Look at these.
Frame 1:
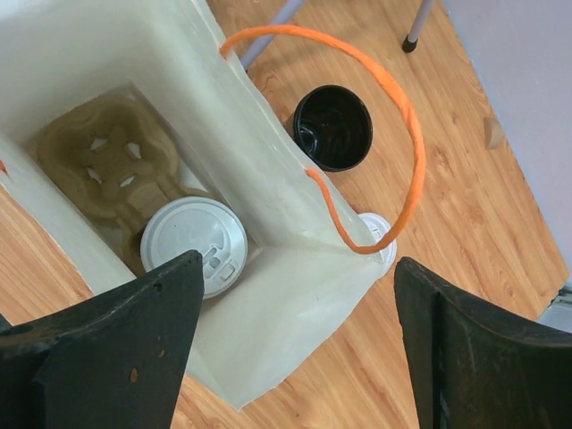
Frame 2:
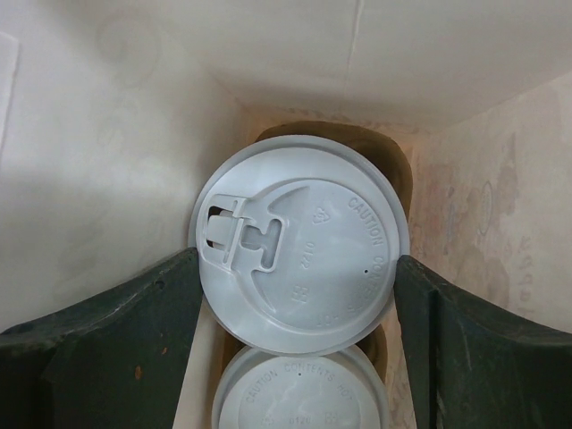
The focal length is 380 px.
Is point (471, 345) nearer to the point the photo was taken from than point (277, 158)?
Yes
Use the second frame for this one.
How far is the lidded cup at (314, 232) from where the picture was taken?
It's about 0.145 meters away.
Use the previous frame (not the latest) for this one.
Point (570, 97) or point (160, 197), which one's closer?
Point (160, 197) is closer to the camera.
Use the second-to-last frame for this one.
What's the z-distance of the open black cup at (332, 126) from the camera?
Its depth is about 0.437 meters.
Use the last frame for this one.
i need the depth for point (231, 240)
Estimated at 0.145 meters.
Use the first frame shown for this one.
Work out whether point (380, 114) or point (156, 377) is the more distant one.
Point (380, 114) is deeper.
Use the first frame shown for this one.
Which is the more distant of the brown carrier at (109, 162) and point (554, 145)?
The farther one is point (554, 145).
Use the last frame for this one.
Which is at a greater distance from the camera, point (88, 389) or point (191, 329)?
Point (191, 329) sits farther back.
